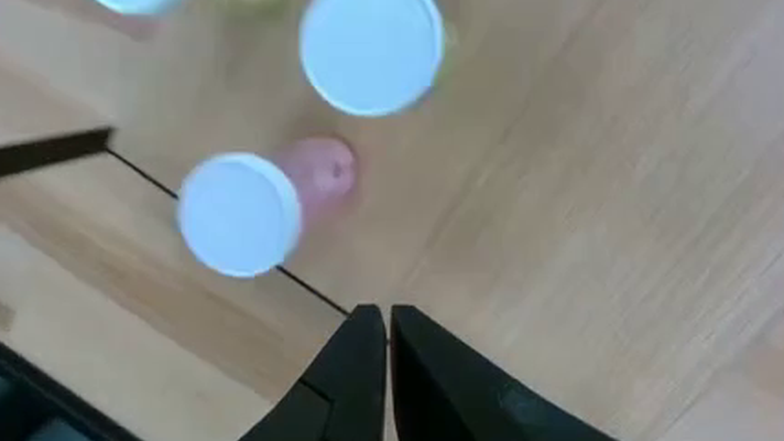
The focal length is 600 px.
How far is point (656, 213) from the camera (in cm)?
16.0
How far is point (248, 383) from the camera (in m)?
0.270
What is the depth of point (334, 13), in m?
0.110
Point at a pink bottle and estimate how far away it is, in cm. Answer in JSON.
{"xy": [242, 213], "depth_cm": 12.6}
